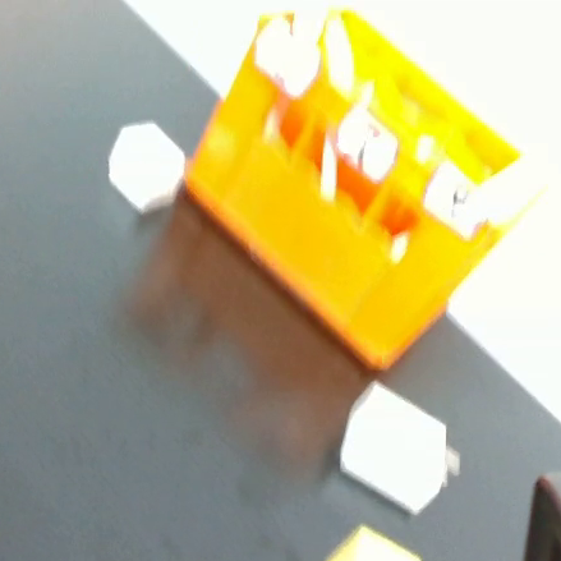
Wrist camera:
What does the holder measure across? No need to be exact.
20cm.
